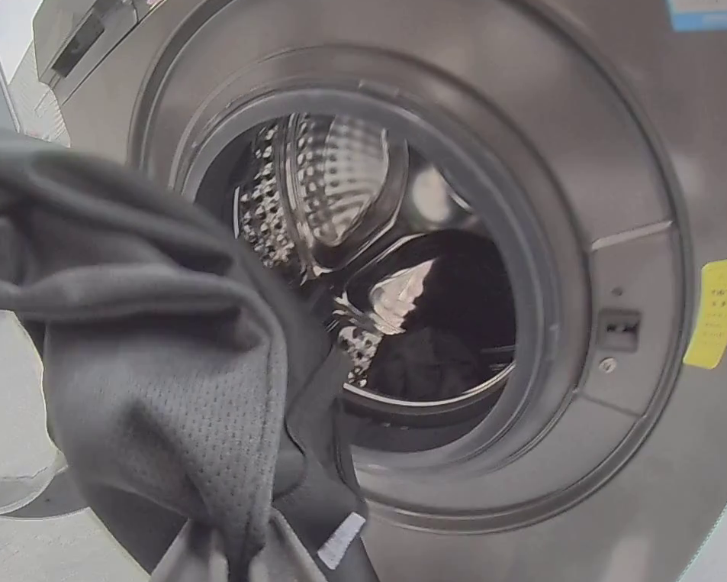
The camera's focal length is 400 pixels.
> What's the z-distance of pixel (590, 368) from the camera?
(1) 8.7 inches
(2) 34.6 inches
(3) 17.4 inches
1
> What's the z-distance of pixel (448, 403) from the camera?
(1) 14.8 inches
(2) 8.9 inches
1
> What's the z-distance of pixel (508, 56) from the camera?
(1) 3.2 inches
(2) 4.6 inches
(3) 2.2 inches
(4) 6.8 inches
4
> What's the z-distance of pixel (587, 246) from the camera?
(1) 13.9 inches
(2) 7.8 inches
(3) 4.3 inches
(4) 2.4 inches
2
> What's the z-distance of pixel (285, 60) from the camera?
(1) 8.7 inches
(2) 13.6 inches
1
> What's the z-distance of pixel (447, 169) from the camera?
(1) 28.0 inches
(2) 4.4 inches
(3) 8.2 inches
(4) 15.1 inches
3
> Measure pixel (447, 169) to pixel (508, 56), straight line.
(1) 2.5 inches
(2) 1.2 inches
1
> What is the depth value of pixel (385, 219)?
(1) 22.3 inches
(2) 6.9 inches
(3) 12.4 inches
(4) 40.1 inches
1
